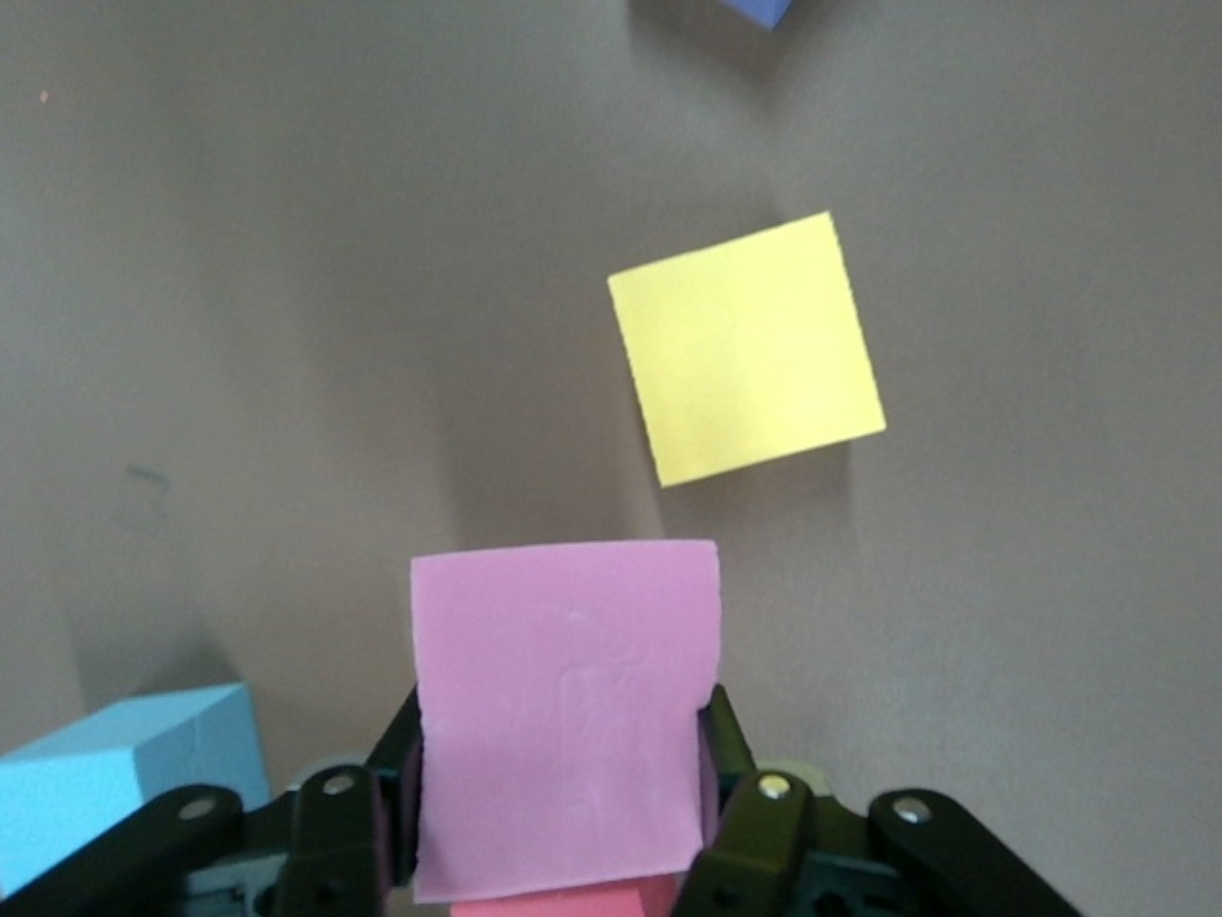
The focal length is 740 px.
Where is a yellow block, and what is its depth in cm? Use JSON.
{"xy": [739, 329], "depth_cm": 19.9}
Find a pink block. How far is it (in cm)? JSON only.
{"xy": [566, 658], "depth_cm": 13.8}
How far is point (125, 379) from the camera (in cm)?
29.3
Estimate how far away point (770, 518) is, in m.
0.260
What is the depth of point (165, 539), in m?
0.295
